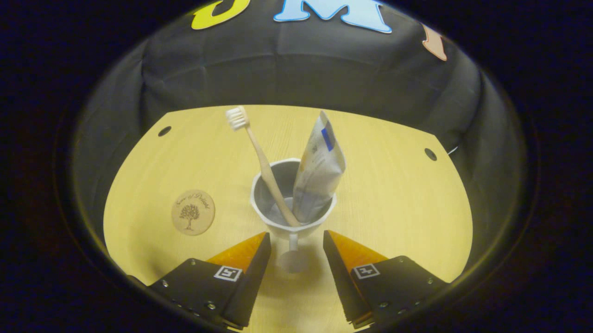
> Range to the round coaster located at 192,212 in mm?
193
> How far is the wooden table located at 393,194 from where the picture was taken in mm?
239
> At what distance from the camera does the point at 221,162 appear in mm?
267
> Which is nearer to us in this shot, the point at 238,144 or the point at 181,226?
point at 181,226
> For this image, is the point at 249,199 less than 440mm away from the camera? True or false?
true
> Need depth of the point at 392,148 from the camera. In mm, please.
327
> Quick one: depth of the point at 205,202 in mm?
207
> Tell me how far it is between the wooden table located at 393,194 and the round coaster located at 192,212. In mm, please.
361
